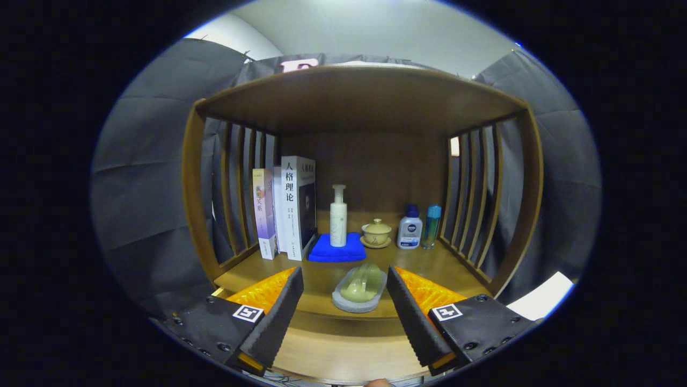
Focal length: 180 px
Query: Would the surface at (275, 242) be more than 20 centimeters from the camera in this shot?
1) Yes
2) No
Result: 1
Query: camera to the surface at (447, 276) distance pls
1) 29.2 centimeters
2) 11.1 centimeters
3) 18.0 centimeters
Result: 1
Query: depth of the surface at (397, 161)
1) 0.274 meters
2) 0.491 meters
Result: 2
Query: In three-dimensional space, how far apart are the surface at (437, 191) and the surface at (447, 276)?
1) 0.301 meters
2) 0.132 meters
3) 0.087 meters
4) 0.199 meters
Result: 1
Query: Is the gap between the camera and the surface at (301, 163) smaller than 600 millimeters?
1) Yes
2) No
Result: 1
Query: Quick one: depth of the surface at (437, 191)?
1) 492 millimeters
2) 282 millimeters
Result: 1
